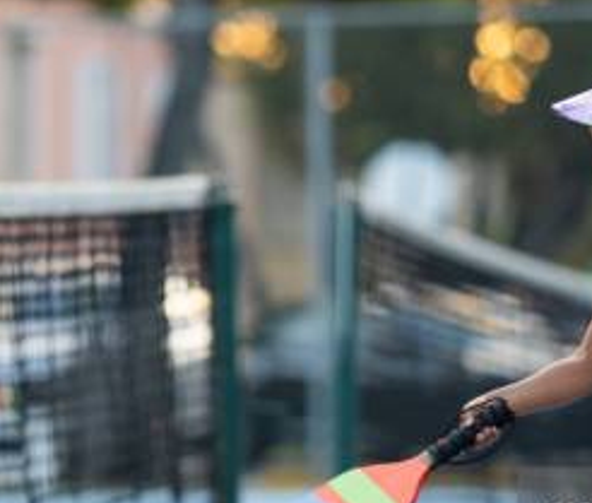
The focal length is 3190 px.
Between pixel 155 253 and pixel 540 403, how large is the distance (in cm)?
560

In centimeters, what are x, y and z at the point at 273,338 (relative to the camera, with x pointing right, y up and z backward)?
(-13, -49, -1789)

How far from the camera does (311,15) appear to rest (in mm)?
17886

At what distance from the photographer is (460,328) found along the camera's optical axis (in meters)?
15.6

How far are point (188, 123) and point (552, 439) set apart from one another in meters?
3.40

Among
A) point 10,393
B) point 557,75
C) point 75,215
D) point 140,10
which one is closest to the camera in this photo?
point 75,215

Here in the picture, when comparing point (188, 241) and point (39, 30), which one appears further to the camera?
point (39, 30)

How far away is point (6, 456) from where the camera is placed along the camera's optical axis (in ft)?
44.8

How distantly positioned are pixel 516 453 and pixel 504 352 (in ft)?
2.15

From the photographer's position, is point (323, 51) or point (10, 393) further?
point (323, 51)

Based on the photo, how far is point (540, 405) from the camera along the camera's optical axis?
6.57 m

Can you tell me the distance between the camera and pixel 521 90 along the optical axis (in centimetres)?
1776

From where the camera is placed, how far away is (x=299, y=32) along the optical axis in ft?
58.9

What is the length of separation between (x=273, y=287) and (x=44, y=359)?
5343 mm

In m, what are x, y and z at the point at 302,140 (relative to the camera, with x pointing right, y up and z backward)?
(0.03, 0.63, -18.04)

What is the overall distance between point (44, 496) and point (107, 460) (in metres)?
0.31

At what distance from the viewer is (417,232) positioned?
14403 mm

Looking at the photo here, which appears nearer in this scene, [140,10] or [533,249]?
[533,249]

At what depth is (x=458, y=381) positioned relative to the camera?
52.0ft

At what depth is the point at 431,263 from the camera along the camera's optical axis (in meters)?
14.9

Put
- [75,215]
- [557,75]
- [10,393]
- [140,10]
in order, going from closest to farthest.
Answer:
[75,215] < [10,393] < [557,75] < [140,10]

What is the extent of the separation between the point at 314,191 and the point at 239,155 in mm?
1173

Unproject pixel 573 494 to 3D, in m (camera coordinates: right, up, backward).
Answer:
(0.98, -0.86, -11.19)
